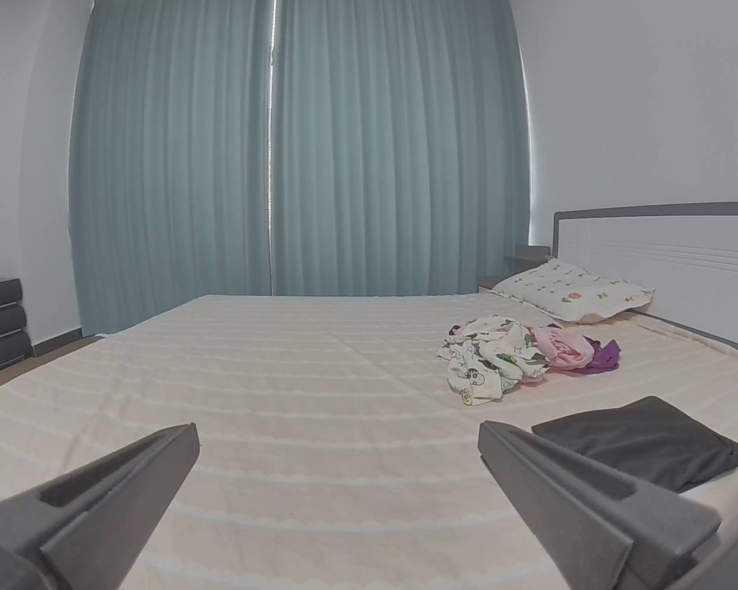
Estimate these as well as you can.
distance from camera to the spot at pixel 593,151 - 127 cm
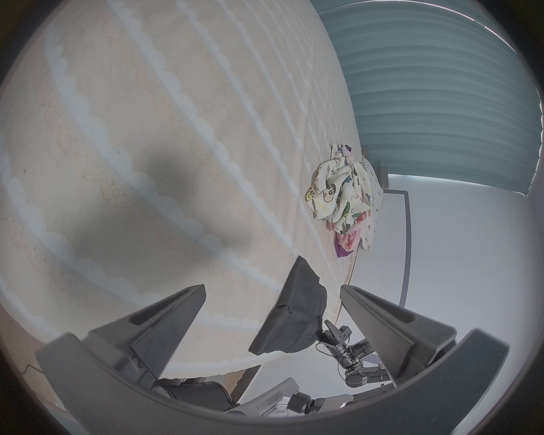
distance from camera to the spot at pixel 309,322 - 35 cm
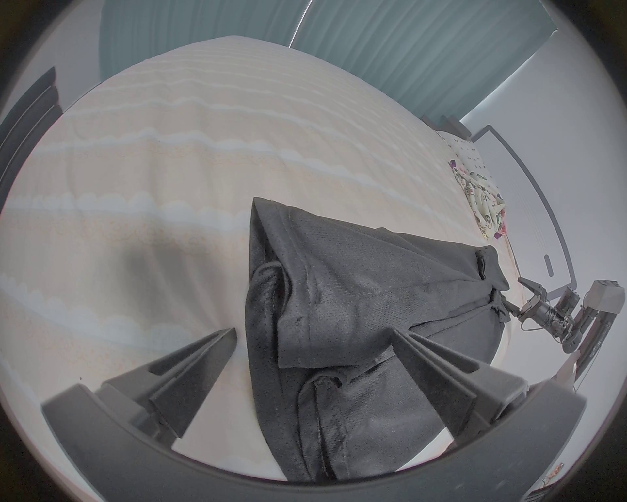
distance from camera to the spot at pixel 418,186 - 25 cm
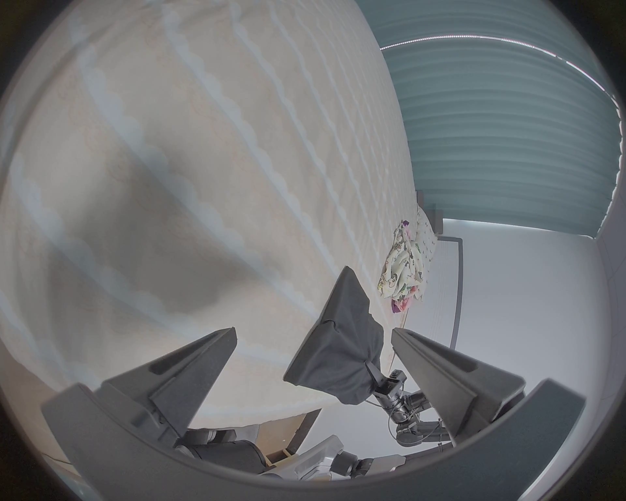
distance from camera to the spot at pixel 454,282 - 117 cm
